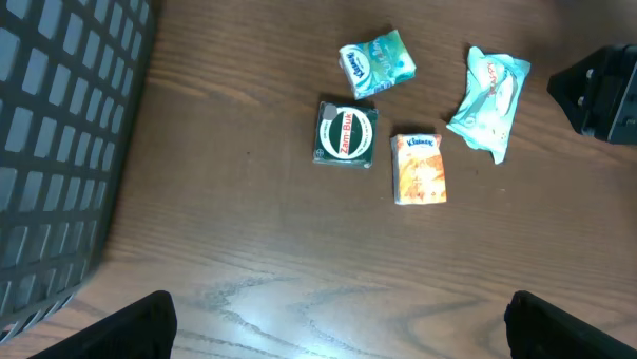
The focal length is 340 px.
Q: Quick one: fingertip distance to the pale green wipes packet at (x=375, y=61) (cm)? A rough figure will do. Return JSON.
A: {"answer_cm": 31}
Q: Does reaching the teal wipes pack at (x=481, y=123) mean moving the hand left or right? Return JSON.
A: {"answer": "right"}
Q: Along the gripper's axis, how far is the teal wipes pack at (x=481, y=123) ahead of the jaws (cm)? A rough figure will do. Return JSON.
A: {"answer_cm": 31}
